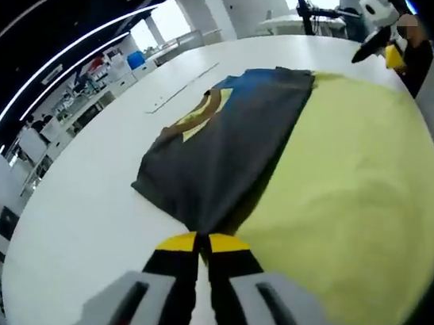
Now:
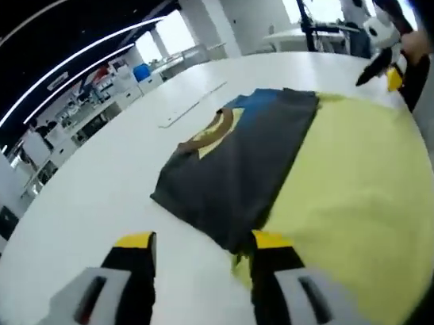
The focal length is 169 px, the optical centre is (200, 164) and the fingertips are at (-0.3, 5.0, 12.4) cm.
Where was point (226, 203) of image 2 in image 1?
[206, 189]
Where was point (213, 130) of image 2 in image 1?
[198, 112]
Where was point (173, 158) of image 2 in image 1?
[156, 144]
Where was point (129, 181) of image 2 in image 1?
[115, 171]
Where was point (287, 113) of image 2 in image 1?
[278, 92]
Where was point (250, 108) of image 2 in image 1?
[239, 89]
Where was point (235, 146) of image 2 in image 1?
[220, 128]
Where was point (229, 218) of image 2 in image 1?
[208, 206]
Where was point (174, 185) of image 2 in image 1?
[154, 172]
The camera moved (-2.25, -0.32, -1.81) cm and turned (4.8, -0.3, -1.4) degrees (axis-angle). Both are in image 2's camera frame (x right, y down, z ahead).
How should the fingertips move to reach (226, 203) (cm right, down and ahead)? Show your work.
Same point in image 1: (206, 189)
Lens distortion: small
With the camera's turn undone = (206, 189) rotated by (-4.8, 0.3, 1.4) degrees = (206, 204)
Parallax in x = 206 - 226 = -20 px
Pixels from centre = 206 - 200 = 6 px
Depth = (focal length * move right - pixels from centre * move ahead) / parallax = (169 * (-2.25) - 6 * (-1.81)) / (-20) = (-380.25 - (-10.86)) / (-20) = -369.39 / (-20) = 18.5 cm
Right of the camera = (x - centre x) * depth / focal length = (226 - 200) * 18.5 / 169 = 2.8 cm
Down from the camera = (y - centre y) * depth / focal length = (203 - 164) * 18.5 / 169 = 4.3 cm
Offset = (right, down, depth) - fingertips = (2.8, 4.3, 18.5) - (-0.3, 5.0, 12.4) = (3.1, -0.7, 6.1) cm
Is that point where the fingertips would close? no
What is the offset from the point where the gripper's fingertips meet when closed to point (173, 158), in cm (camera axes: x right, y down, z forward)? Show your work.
Same point in image 1: (156, 144)
Lens distortion: too large to triangulate
Estimated depth ≈ 28.0 cm
Right of the camera = (x - centre x) * depth / focal length = (173 - 200) * 28.0 / 169 = -4.5 cm
Down from the camera = (y - centre y) * depth / focal length = (158 - 164) * 28.0 / 169 = -1.0 cm
Offset = (right, down, depth) - fingertips = (-4.5, -1.0, 28.0) - (-0.3, 5.0, 12.4) = (-4.2, -6.0, 15.6) cm
Is that point where the fingertips would close? no
